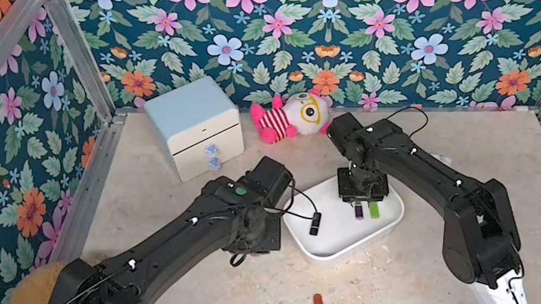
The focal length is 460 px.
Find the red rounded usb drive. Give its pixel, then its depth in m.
(318, 299), 0.901 m
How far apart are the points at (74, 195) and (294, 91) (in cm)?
60.6
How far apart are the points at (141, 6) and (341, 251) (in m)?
0.70
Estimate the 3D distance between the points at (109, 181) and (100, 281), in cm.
67.3
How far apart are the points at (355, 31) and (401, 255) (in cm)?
53.0
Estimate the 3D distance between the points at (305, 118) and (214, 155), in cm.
23.8
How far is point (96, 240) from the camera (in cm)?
99.2
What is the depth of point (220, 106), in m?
1.02
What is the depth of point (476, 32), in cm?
109.2
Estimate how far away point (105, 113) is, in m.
1.25
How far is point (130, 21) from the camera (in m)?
1.05
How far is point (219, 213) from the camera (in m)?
0.58
